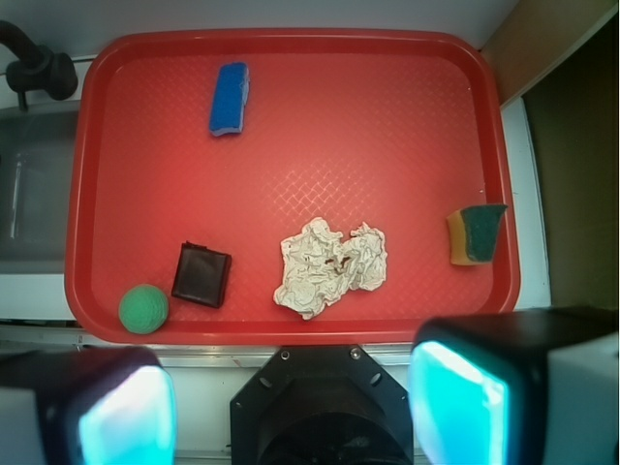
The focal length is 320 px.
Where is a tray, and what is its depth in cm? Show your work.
Position in the image: (291, 43)
Endpoints: (72, 186), (509, 186)
Size in the image = 509 - 72 = 437 px
Physical size: about 41.9 cm
Depth = focal length * physical size / size in the image = 320 * 41.9 / 437 = 30.7 cm
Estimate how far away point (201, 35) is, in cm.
31.3
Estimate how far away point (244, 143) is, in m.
0.311
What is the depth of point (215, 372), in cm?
28.5
